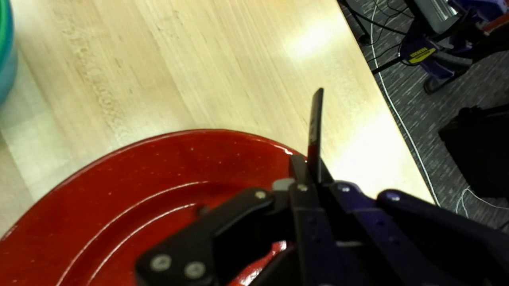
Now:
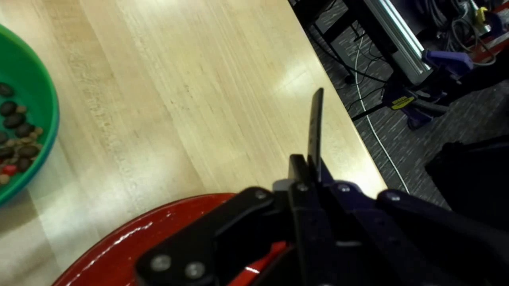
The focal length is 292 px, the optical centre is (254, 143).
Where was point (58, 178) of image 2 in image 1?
[29, 107]
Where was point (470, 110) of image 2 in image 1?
[492, 74]
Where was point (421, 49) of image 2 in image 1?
out of view
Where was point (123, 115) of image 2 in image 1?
[101, 41]
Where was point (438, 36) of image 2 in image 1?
out of view
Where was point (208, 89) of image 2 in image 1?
[201, 16]
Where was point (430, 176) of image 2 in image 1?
[443, 142]
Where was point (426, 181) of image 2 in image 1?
[439, 147]
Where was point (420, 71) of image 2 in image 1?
[445, 17]
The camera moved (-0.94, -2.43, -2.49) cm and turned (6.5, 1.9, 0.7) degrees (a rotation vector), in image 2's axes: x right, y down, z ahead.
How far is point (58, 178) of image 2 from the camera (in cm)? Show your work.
Match in image 1: (29, 107)
Lens distortion: small
Without the rotation = (29, 107) rotated by (-6.5, -1.9, -0.7) degrees = (15, 143)
Shift in x = 15 - 58 = -43 px
Pixels from centre = 15 - 254 = -239 px
Depth = (focal length * move right - pixels from centre * move ahead) / shift = (292 * (-0.94) - (-239) * (-2.49)) / (-43) = (-274.48 - 595.11) / (-43) = -869.59 / (-43) = 20.2 cm
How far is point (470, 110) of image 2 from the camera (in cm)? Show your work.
Match in image 1: (492, 74)
Lens distortion: small
Without the rotation = (492, 74) rotated by (-6.5, -1.9, -0.7) degrees = (471, 107)
Shift in y = 107 - 110 = -3 px, too small to triangulate
Depth by eye ≈ 216.7 cm
